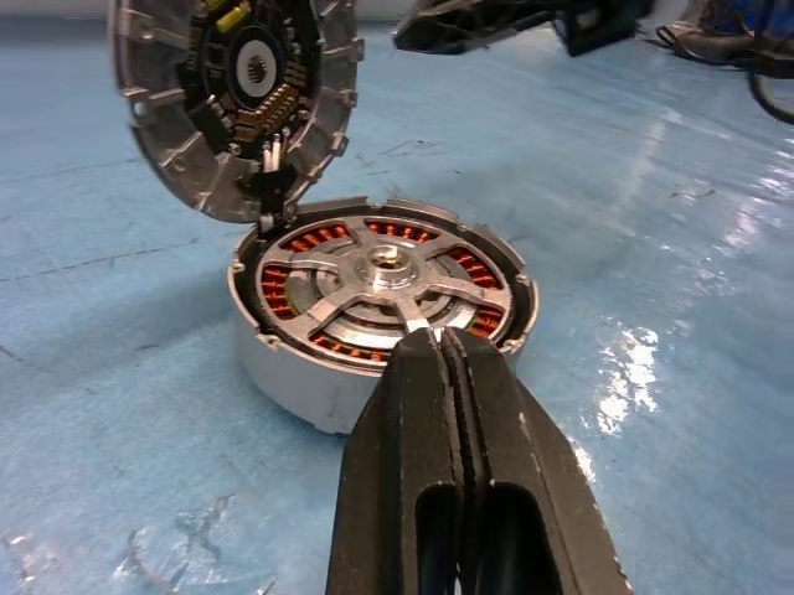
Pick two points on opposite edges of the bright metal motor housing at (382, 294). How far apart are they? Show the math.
Physical span ≈ 9.2 cm
Edge pixels: (240, 355), (505, 243)
Apparent span = √((505 - 240)² + (355 - 243)²) = 288 px
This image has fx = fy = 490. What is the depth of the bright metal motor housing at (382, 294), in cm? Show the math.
Distance from the camera = focal length · physical span / apparent span = 490 · 9.2 / 288 = 15.7 cm
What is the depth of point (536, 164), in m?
0.341
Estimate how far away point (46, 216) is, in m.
0.212
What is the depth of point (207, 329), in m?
0.169
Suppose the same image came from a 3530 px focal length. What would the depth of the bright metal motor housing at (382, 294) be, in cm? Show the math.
Distance from the camera = focal length · physical span / apparent span = 3530 · 9.2 / 288 = 112.8 cm
